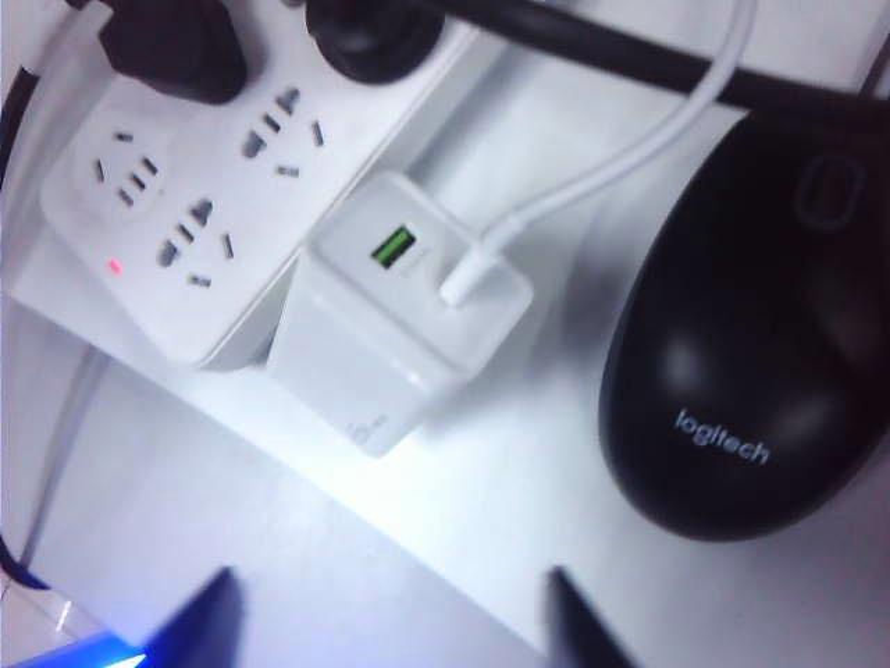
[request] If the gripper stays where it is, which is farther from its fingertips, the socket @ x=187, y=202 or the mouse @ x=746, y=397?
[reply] socket
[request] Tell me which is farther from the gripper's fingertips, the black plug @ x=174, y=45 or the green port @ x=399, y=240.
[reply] black plug
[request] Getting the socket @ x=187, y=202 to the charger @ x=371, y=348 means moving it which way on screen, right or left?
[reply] right
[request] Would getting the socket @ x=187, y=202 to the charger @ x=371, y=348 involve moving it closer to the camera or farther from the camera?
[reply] closer
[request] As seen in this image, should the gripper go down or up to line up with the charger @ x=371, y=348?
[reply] up
